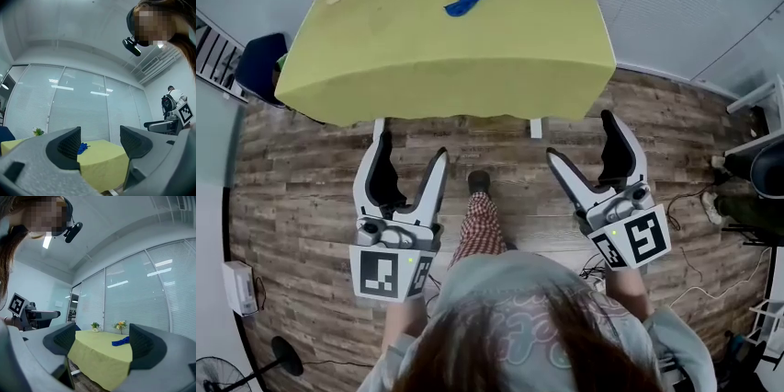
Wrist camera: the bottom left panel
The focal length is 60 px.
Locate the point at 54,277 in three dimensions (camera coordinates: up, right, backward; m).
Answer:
(0.726, -1.941, -2.415)

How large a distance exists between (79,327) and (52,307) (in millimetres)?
1397

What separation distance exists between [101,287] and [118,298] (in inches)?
21.56

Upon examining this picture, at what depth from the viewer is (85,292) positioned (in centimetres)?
187.6

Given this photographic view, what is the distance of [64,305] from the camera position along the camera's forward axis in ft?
8.02

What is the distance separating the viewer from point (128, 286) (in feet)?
3.31

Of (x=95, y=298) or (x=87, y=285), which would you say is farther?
(x=87, y=285)

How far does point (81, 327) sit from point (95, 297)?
890mm

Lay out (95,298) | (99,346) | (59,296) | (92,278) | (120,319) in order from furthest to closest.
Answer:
1. (59,296)
2. (92,278)
3. (95,298)
4. (120,319)
5. (99,346)

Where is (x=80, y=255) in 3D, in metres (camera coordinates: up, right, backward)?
(1.598, -0.710, -2.236)

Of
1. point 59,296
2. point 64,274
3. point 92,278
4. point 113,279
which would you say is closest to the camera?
point 113,279

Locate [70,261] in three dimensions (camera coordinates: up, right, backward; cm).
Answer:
(160.4, -133.9, -266.9)

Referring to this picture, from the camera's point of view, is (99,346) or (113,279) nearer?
(99,346)

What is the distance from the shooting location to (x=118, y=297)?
108.3 cm

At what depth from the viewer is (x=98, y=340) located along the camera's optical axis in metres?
0.60

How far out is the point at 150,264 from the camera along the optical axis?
31.64 inches

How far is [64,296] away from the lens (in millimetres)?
2537

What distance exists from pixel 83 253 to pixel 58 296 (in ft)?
6.73

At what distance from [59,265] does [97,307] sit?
2.91 metres

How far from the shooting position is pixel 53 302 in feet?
7.10

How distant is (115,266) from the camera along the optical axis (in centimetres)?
137.7

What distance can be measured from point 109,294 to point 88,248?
1.94 meters

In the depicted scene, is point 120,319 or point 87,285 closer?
point 120,319
